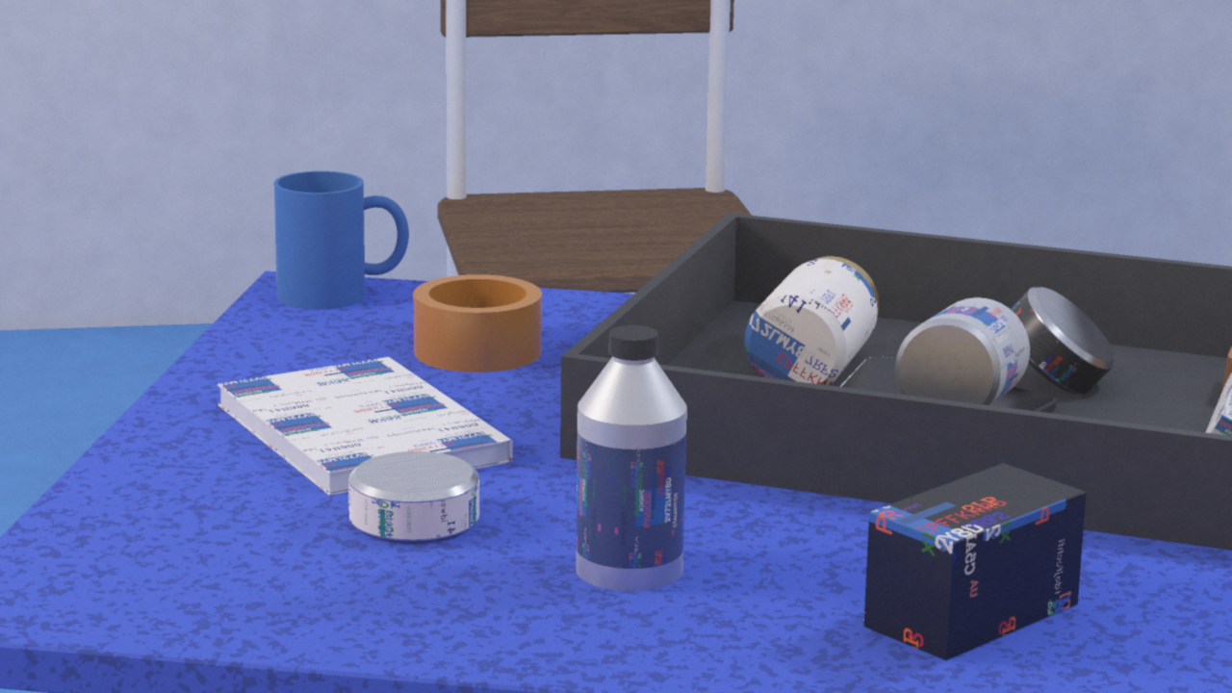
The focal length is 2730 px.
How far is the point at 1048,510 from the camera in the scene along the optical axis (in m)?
1.637

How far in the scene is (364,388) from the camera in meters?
1.996

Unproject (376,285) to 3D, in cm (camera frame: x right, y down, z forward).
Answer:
(-20.1, -5.1, 229.6)

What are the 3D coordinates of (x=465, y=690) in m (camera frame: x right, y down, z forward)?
(-0.086, 0.197, 1.565)

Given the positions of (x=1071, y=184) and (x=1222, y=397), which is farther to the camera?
(x=1071, y=184)

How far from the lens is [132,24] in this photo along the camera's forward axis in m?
4.668

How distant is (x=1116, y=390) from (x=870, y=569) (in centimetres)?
49.3

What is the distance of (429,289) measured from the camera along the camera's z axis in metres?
2.125

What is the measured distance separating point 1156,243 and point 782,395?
11.104 feet

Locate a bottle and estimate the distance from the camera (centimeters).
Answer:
[630,470], 166.7 centimeters

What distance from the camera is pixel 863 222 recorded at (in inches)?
196.56

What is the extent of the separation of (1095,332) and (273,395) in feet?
2.026

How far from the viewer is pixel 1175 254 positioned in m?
5.111

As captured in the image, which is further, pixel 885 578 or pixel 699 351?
pixel 699 351

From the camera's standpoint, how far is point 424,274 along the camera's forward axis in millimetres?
4891

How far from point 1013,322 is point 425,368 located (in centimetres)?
45.4

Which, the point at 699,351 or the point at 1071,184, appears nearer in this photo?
the point at 699,351

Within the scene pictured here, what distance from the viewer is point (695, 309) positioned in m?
2.155

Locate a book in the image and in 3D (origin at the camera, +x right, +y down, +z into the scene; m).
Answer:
(357, 419), at (-0.183, 0.051, 1.933)
